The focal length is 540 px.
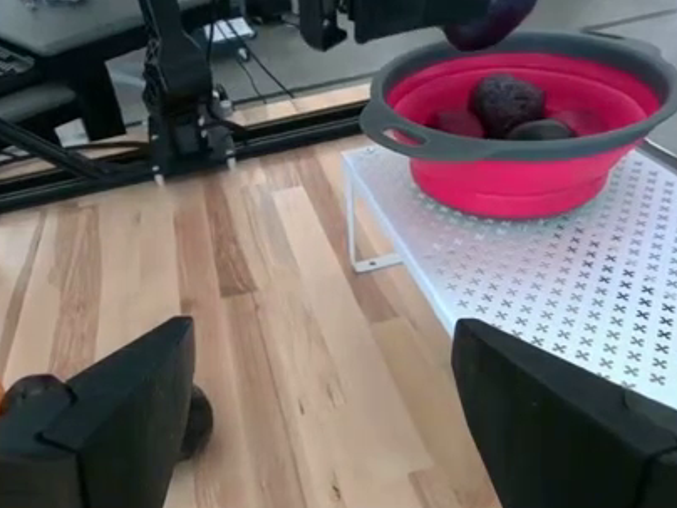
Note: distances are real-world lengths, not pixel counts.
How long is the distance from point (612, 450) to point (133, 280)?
0.589 metres

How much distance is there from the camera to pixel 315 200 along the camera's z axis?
694 mm

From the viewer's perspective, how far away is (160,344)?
8.7 centimetres

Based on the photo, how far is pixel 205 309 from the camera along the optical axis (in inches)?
21.63

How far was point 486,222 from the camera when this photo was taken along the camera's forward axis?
1.310 feet

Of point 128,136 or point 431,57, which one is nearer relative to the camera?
point 431,57

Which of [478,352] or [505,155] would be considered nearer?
[478,352]

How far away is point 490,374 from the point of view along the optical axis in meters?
0.094

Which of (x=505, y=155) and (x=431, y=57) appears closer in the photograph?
(x=505, y=155)

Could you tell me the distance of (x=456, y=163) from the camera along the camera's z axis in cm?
33.8

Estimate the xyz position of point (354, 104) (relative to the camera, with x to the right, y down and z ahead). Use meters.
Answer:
(0.023, -0.237, 0.865)

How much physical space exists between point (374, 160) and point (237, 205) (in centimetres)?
27.2

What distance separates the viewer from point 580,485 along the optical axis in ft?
0.239

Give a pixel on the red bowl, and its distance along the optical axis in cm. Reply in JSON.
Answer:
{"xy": [525, 178], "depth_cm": 35.3}

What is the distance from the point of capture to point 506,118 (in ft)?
1.408

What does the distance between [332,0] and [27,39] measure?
833mm

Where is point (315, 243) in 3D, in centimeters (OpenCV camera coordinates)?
(-2.8, -1.2, 62.2)

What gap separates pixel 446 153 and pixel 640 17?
3.763 meters
